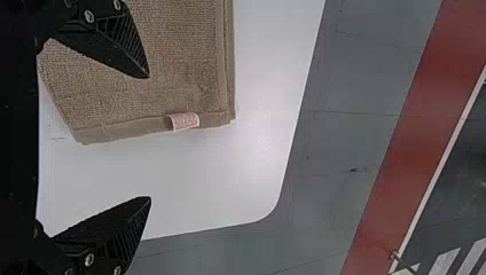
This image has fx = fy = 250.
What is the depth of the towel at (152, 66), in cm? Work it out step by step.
True size ≈ 17.7 cm
Endpoints: (43, 81), (233, 55)
Apparent size = √((233 − 43)² + (81 − 55)²) = 192 px
Distance from the camera = focal length × true size / apparent size = 250 × 17.7 / 192 = 23.0 cm
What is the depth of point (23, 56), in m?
0.103
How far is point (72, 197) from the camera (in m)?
0.259
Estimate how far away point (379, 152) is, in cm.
184.7
